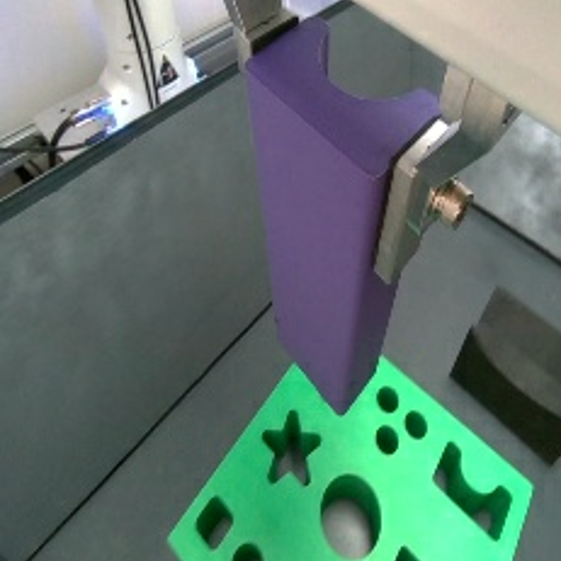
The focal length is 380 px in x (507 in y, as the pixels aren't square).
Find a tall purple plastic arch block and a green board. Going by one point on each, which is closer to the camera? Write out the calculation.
Tall purple plastic arch block: pixel (326, 156), depth: about 11.6 cm
Green board: pixel (433, 496), depth: about 33.4 cm
Compare the depths: 11.6 < 33.4
Closer: tall purple plastic arch block
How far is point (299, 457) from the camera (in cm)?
39.9
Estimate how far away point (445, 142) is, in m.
0.099
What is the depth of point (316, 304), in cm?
17.6
